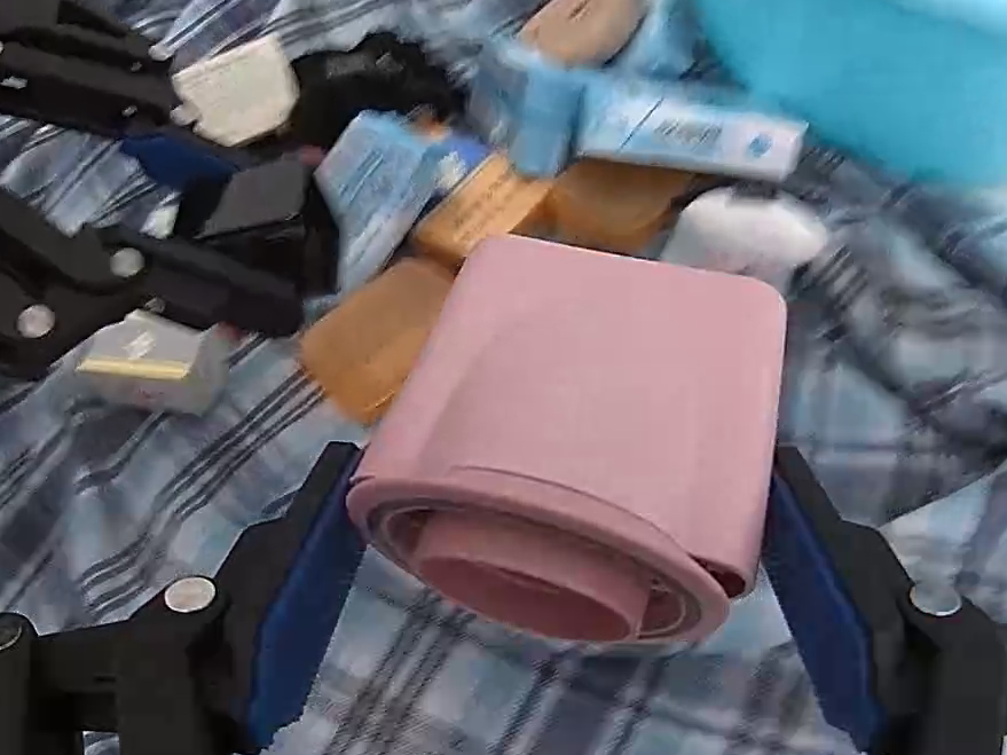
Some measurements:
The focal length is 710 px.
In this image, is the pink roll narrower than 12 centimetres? Yes.
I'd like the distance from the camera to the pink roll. About 9.6 centimetres.
